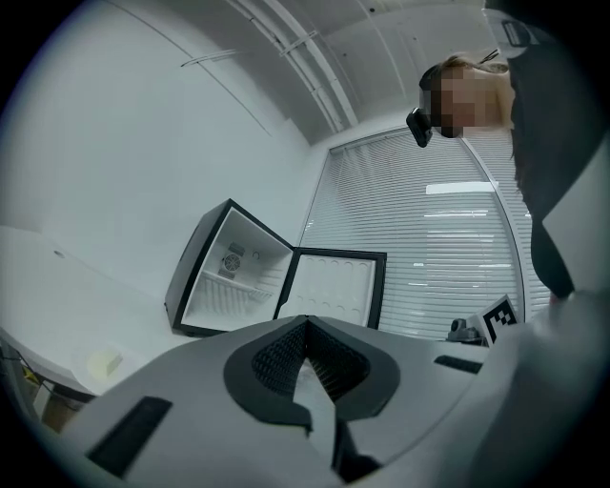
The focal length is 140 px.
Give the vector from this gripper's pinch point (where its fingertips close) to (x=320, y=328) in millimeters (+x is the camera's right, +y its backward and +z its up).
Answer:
(2, 24, -1)

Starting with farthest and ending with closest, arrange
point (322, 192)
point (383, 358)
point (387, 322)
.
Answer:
point (322, 192)
point (387, 322)
point (383, 358)

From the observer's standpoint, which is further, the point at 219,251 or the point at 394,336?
the point at 219,251

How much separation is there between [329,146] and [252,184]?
0.93m

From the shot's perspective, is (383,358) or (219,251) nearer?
(383,358)

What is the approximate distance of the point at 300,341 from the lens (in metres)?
0.09

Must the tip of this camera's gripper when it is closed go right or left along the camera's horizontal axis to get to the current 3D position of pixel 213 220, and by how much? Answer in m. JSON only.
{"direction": "left", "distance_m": 0.334}

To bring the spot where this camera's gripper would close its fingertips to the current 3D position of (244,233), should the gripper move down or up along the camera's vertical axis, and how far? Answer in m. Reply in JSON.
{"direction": "up", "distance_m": 0.109}

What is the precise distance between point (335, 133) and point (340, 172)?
788 millimetres

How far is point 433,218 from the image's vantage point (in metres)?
0.54

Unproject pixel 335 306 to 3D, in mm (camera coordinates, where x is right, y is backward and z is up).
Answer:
(120, -524, -237)

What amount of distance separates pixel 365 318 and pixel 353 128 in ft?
5.72

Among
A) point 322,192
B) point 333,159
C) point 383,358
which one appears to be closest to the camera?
point 383,358

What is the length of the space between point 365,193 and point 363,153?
1.566 ft

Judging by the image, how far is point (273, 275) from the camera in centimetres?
72.5

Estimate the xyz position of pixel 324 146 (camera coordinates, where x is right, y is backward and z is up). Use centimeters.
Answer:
(21.0, -134.2, 105.0)

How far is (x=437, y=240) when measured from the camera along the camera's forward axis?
0.49 m

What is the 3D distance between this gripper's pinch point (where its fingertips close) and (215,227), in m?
0.46

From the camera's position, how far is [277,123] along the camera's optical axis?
113.2 cm

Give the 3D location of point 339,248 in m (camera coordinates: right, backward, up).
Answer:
(0.183, -0.738, -0.016)

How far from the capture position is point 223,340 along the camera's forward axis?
2.51 inches

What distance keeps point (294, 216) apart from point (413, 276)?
82.0 cm

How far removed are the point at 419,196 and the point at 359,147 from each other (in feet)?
2.56

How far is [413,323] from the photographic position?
417mm

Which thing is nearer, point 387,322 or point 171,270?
point 387,322

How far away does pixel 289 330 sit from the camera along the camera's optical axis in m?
0.08

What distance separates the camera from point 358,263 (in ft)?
1.83
